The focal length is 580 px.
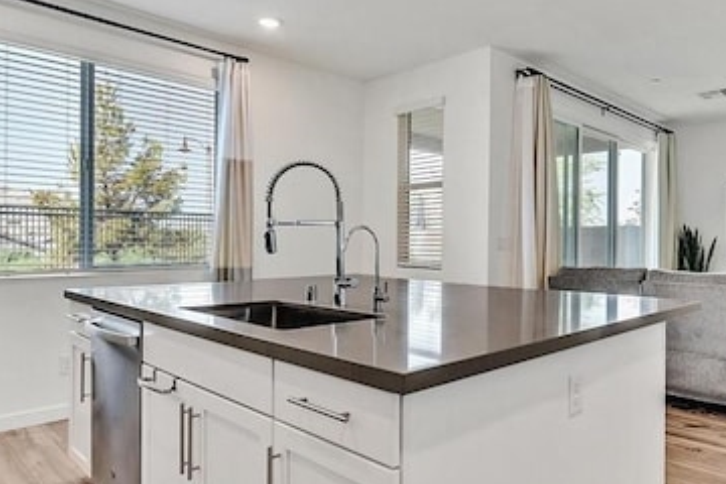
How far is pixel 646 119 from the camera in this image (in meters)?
6.07

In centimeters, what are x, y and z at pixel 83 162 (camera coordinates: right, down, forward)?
(-167, -49, 395)

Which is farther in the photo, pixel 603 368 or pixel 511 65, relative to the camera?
pixel 511 65

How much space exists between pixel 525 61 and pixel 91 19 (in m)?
3.02

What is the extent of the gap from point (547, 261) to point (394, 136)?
69.1 inches

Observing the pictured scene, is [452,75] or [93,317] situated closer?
[93,317]

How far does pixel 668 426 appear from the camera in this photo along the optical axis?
319 cm

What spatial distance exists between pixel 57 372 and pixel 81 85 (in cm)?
175

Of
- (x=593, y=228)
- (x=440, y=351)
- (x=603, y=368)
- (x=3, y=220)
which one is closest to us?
(x=440, y=351)

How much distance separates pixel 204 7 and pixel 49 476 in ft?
9.07

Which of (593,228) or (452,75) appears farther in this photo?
(593,228)

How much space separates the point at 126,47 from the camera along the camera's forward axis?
4075 mm

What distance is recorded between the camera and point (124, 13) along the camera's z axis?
405 centimetres

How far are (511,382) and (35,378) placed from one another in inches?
132

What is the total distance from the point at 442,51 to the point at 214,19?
1.63 metres

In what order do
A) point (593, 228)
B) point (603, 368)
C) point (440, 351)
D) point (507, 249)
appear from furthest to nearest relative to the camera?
point (593, 228) > point (507, 249) > point (603, 368) > point (440, 351)

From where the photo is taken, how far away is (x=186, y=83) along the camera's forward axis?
14.3 feet

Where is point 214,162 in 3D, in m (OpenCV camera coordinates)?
(-1.02, -0.57, 4.45)

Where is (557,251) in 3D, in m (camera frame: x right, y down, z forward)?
(1.63, 0.07, 4.61)

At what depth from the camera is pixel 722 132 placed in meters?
6.29

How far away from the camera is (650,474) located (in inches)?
74.4

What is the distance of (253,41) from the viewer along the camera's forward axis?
451cm

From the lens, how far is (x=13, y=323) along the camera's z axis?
147 inches
